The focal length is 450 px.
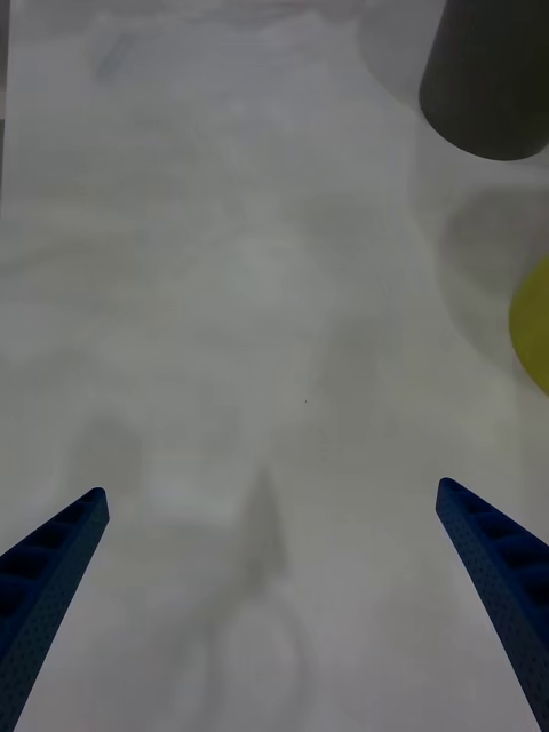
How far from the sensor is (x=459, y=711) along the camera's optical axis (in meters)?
0.29

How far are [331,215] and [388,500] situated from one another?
0.26 m

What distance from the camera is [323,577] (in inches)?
12.02

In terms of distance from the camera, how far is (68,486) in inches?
12.04

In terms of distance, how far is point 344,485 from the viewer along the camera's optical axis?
1.082 ft

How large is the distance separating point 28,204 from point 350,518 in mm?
373

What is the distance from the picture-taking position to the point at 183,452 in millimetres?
323

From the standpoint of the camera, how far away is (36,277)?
1.185 feet

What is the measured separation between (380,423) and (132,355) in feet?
0.65

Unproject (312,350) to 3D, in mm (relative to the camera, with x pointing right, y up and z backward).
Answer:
(35, 15, -367)

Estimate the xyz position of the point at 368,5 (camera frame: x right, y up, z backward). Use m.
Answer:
(0.127, 0.469, -0.572)

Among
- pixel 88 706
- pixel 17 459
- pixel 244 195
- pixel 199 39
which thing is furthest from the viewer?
pixel 199 39

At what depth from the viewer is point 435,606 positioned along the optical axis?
1.015 ft

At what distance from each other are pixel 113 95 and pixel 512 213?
1.404 ft

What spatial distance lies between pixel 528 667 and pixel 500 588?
1.6 cm

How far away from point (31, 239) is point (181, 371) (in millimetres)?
174

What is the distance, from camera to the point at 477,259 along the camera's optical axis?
430mm

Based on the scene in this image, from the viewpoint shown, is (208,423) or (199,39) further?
(199,39)

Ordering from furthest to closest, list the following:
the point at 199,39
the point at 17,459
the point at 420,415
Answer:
the point at 199,39 → the point at 420,415 → the point at 17,459

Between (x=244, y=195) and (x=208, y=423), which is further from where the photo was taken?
(x=244, y=195)

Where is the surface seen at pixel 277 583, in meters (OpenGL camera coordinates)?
(0.005, -0.143, -0.299)

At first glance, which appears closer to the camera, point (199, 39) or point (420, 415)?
point (420, 415)

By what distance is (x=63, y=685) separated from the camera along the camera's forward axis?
0.863 feet
